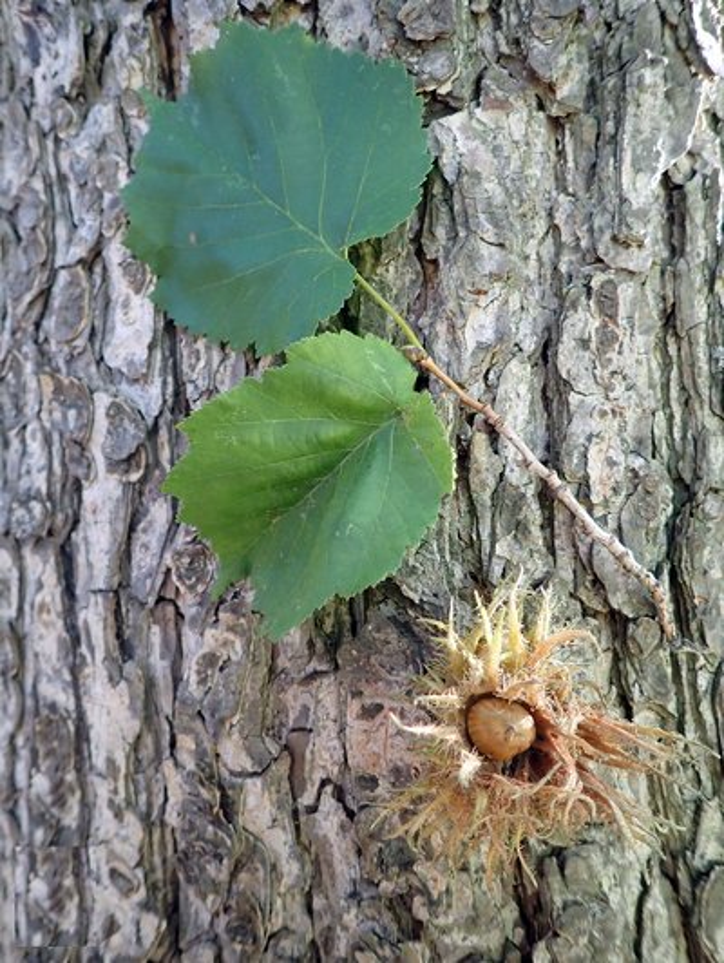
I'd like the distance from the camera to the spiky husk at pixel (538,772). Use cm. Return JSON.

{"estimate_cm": 29.2}

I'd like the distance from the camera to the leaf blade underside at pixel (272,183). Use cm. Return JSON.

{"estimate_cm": 32.9}

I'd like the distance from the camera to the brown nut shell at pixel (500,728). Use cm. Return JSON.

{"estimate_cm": 28.4}

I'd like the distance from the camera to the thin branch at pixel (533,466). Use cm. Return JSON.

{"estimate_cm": 31.6}

